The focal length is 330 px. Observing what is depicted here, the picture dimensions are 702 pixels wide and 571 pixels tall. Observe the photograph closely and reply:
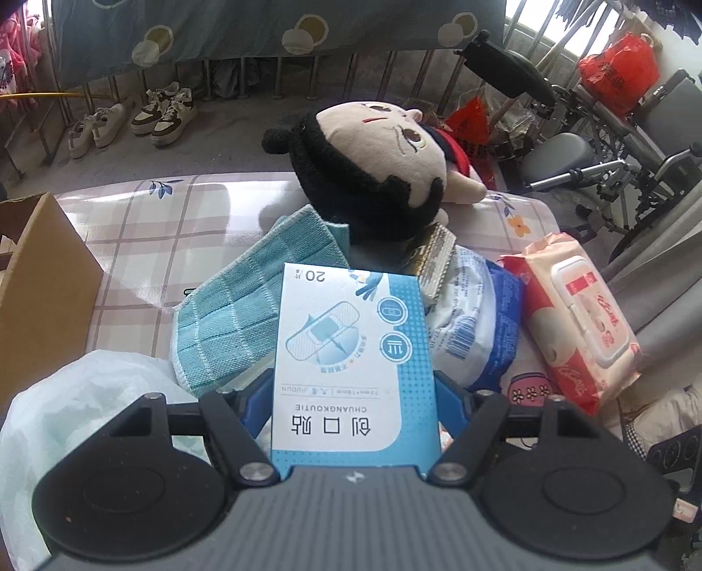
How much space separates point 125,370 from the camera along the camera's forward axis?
0.139 meters

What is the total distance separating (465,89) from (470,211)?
1229 millimetres

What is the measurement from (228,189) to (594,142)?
1.252 metres

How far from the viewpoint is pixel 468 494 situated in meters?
0.053

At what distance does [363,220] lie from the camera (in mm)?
238

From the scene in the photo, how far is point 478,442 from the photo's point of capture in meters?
0.070

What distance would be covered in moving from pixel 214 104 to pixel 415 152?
123.7cm

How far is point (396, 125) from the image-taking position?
248 millimetres

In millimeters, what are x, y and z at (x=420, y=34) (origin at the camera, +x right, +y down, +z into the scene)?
(251, -1004, 917)

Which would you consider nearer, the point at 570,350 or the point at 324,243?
the point at 324,243

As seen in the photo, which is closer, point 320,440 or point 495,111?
point 320,440

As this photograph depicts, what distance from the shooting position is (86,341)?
220 millimetres

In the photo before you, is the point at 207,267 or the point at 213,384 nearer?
the point at 213,384

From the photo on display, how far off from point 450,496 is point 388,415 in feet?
0.199

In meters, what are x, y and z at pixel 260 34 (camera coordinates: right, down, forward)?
(-0.333, -0.950, 0.846)

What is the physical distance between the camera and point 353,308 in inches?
5.13

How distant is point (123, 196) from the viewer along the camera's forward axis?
29.2 cm

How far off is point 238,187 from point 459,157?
236mm

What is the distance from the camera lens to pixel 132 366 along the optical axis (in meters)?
0.145

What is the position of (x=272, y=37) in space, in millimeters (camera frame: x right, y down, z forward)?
(-293, -942, 867)

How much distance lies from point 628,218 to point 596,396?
3.567 ft

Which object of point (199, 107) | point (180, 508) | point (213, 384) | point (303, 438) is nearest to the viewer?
point (180, 508)

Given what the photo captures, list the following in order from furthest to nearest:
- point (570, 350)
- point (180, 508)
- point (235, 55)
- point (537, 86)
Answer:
point (235, 55) → point (537, 86) → point (570, 350) → point (180, 508)
